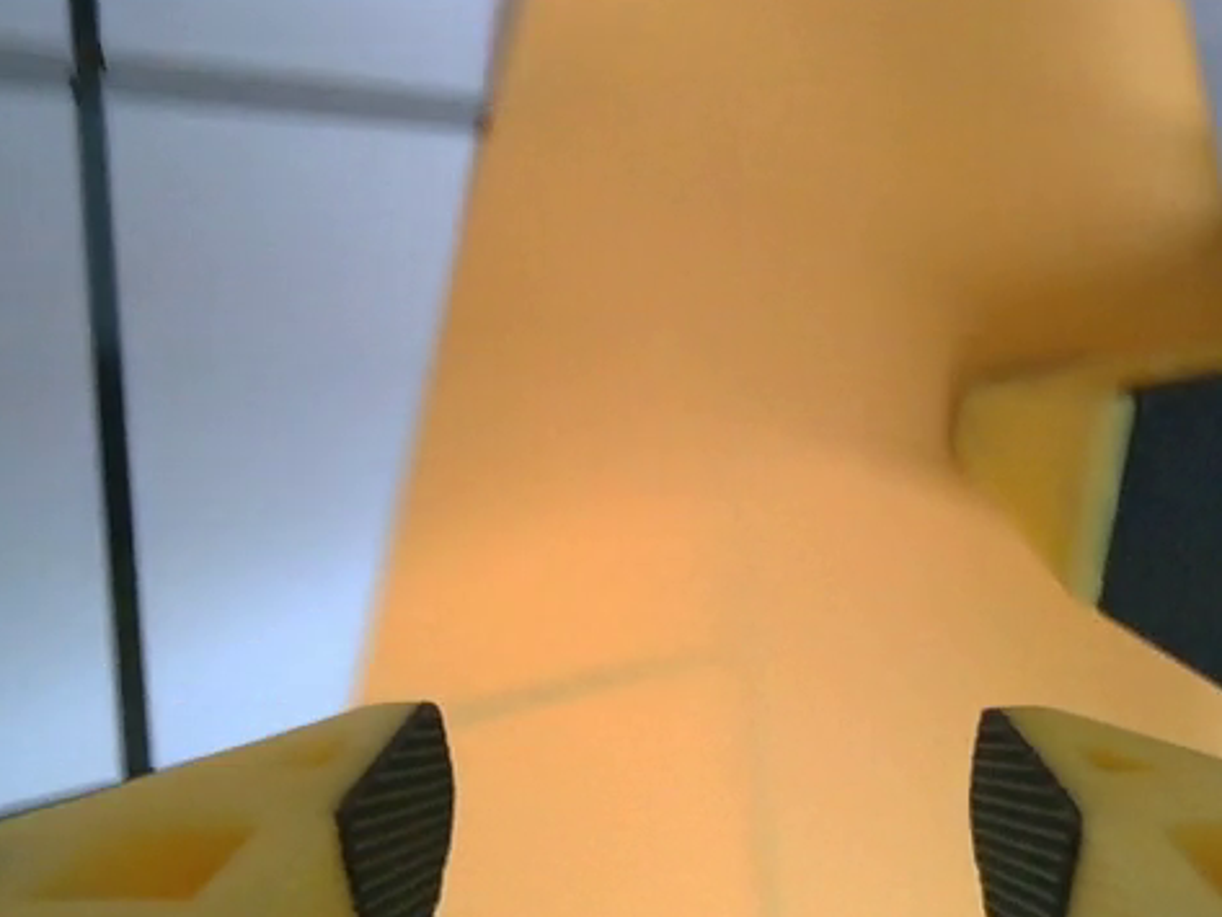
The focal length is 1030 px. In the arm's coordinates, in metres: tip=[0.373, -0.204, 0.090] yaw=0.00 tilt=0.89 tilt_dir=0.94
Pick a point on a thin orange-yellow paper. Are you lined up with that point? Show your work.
Thin orange-yellow paper: pixel (675, 582)
Spot straight below the gripper: (396, 692)
Error right in the picture ~ 0.052 m
Error up in the picture ~ 0.018 m
Picture right, in the arm's axes = (cos(yaw), sin(yaw)) = (cos(0.00), sin(0.00)) = (1.000, 0.000)
Picture up, in the arm's axes = (-sin(yaw), cos(yaw)) = (0.000, 1.000)
Move = error right * picture right + error up * picture up = 0.052 * (1.000, 0.000) + 0.018 * (0.000, 1.000) = (0.052, 0.018) m
New position = tip + move = (0.373, -0.204) + (0.052, 0.018) = (0.425, -0.186) m
Length of the move = sqrt(0.052**2 + 0.018**2) = 0.055 m
Lined up (within 0.02 m)? 0.055 >= 0.02, so no
